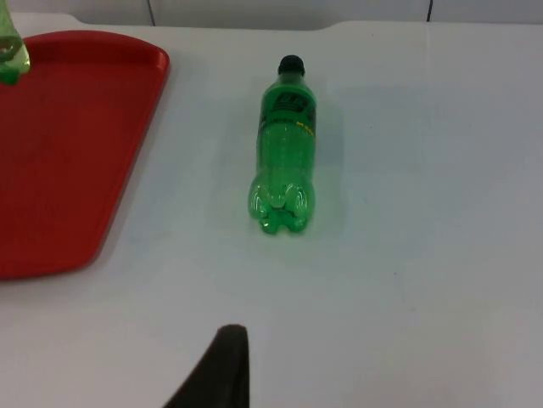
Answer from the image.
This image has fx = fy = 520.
Question: Holding the camera still, in which sideways direction must the tray at [76, 116] be moved to be centred in the image?
Answer: Right

Question: Does the bottle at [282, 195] span more than 13 cm in width? (yes/no)
Answer: No

Question: Relative to the bottle, tell me if the tray at [76, 116] is right or left in the image.
Answer: Left

